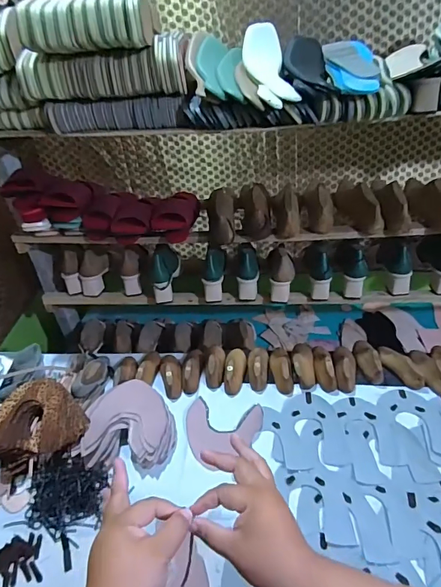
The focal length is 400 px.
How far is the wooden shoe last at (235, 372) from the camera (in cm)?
98.3
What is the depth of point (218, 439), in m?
0.861
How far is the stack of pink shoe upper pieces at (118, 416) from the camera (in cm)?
86.5
